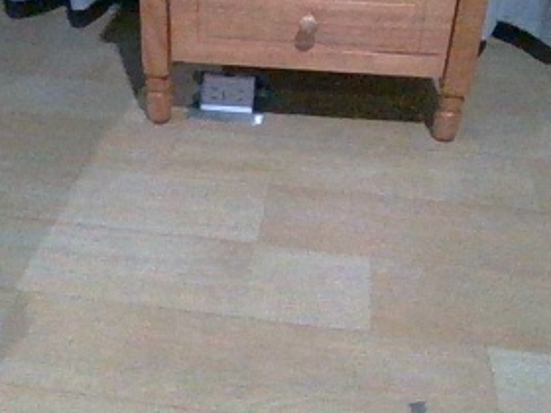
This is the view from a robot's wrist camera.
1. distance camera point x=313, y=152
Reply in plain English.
Point x=313, y=152 is at a depth of 43.8in.
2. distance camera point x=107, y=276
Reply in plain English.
Point x=107, y=276 is at a depth of 34.4in.
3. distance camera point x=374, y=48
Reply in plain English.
Point x=374, y=48 is at a depth of 39.8in.
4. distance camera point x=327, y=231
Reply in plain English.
Point x=327, y=231 is at a depth of 37.9in.
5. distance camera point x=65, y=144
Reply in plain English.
Point x=65, y=144 is at a depth of 43.1in.
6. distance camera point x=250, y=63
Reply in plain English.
Point x=250, y=63 is at a depth of 41.1in.
